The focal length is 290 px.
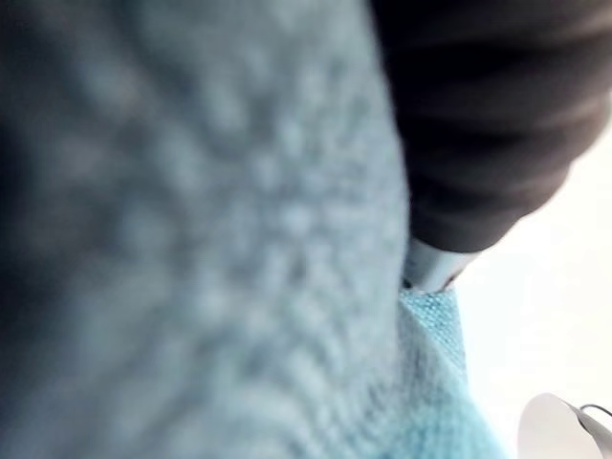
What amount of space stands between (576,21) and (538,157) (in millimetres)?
39

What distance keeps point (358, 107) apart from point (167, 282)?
60 mm

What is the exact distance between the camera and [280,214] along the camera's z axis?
0.217 ft

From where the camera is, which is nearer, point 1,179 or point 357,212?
point 1,179

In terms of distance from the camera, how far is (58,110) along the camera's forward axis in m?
0.031

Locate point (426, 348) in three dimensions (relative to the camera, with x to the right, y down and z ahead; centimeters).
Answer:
(2.8, 2.8, 7.2)

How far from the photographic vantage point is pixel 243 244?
0.201 ft

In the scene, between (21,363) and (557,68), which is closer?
(21,363)

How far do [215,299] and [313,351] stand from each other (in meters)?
0.033

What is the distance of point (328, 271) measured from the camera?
0.229 feet

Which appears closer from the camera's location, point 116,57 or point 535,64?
point 116,57

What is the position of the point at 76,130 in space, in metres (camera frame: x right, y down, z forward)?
(-0.026, -0.012, 0.031)

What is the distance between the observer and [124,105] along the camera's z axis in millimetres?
34

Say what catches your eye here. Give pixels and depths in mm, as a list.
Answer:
- teal weave [191, 238]: 40 mm

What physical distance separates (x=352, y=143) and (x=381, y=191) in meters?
0.013

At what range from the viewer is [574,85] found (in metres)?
0.093

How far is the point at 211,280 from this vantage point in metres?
0.080

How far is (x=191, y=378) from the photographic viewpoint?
0.068m
